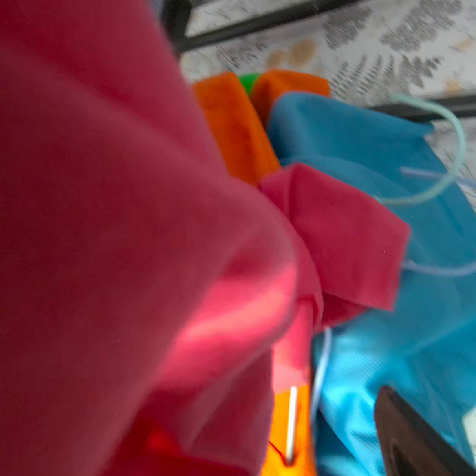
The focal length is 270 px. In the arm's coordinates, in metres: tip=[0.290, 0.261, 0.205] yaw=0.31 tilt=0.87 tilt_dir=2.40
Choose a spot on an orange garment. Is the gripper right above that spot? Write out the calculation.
Orange garment: at (276, 82)
Going straight down, the gripper lands at: (331, 371)
Gap right in the picture ≈ -0.040 m
Gap up in the picture ≈ 0.222 m
Picture right, in the arm's axes = (cos(yaw), sin(yaw)) = (cos(0.31), sin(0.31)) = (0.952, 0.305)
Picture up, in the arm's axes = (-sin(yaw), cos(yaw)) = (-0.305, 0.952)
Move = gap right * picture right + gap up * picture up = -0.040 * (0.952, 0.305) + 0.222 * (-0.305, 0.952) = (-0.106, 0.199) m
New position = tip + move = (0.290, 0.261) + (-0.106, 0.199) = (0.184, 0.460) m
Distance to move = sqrt((-0.106)^2 + 0.199^2) = 0.225 m
Lined up (within 0.02 m)? 0.225 >= 0.02, so no
